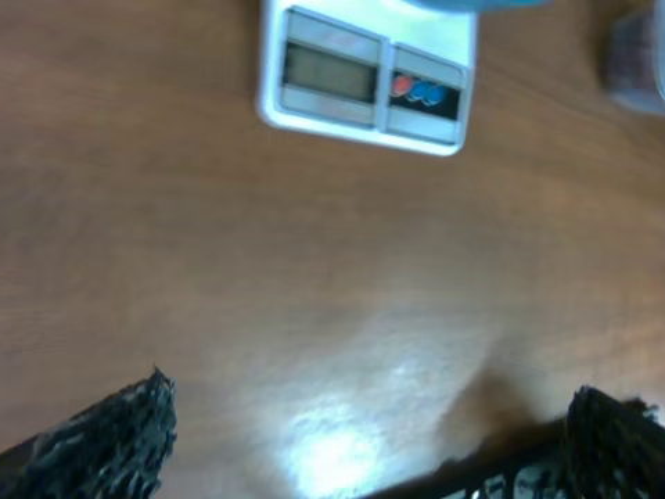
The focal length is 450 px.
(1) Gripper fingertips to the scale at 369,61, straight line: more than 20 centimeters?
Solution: yes
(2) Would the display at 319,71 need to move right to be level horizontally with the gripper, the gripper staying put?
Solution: yes
